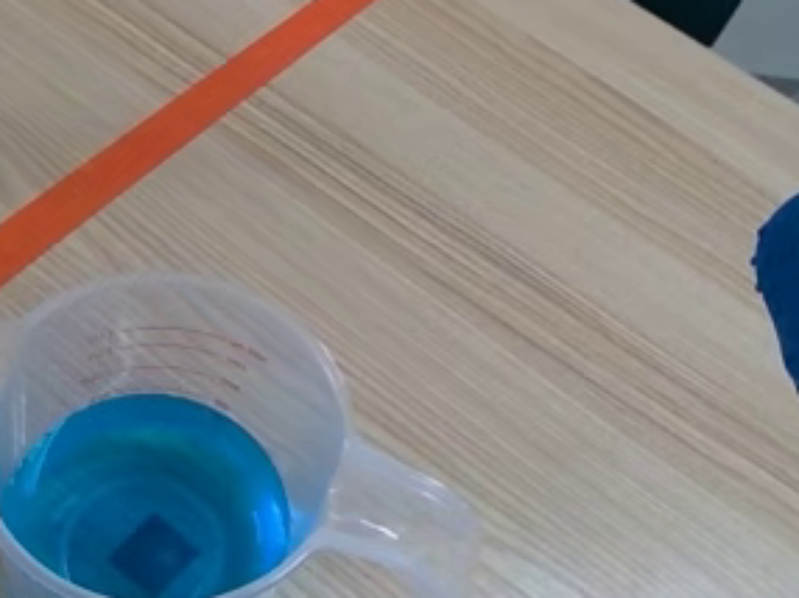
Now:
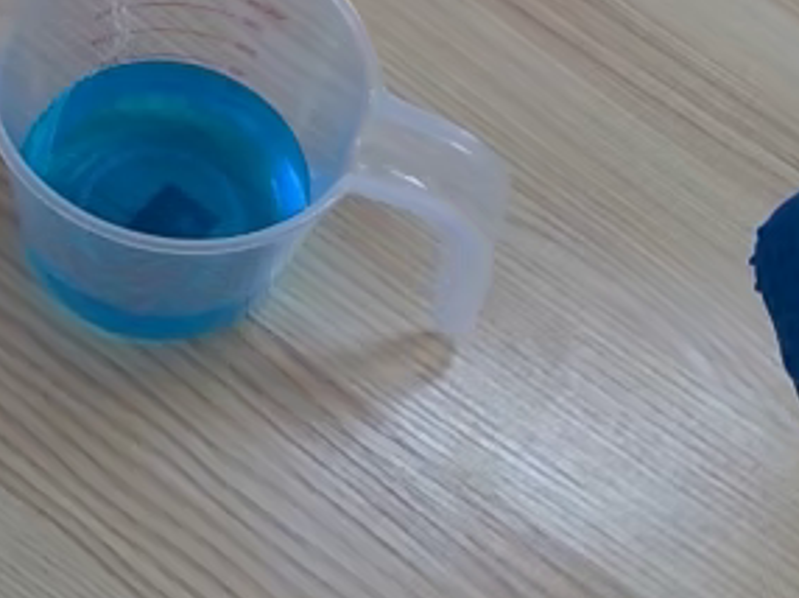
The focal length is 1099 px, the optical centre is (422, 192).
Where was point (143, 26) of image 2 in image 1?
[133, 365]
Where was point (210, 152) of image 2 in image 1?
[194, 482]
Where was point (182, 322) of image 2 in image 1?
out of view
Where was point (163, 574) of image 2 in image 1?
out of view
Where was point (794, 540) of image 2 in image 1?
out of view
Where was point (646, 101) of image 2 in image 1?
[628, 414]
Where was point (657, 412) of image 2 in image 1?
out of view
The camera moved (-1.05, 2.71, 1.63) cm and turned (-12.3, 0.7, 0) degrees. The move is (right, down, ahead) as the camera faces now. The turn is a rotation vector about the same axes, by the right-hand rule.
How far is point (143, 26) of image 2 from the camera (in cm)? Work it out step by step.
Match in image 1: (133, 365)
Lens distortion: small
With the camera's turn undone = (133, 365) rotated by (12.3, -0.7, 0) degrees = (122, 128)
Parallax in y = 128 − 26 = 102 px
Pixels from centre = 128 − 192 = -64 px
Depth = (focal length × move down − pixels from centre × move ahead) / parallax = (1099 × 2.71 − (-64) × 1.63) / 102 = (2978.29 − (-104.32)) / 102 = 3082.61 / 102 = 30.2 cm
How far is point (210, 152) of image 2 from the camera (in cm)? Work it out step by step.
Match in image 1: (194, 482)
Lens distortion: small
With the camera's turn undone = (194, 482) rotated by (12.3, -0.7, 0) degrees = (188, 240)
Parallax in y = 240 − 152 = 88 px
Pixels from centre = 240 − 192 = 48 px
Depth = (focal length × move down − pixels from centre × move ahead) / parallax = (1099 × 2.71 − 48 × 1.63) / 88 = (2978.29 − 78.24) / 88 = 2900.05 / 88 = 33.0 cm
